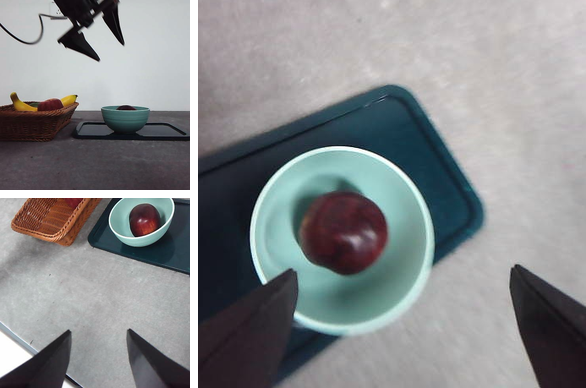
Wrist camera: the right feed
<question>Can you confirm the jaws are lined up with the plum at pixel (344, 232) to within 30 millimetres?
[A] Yes
[B] No</question>
<answer>B</answer>
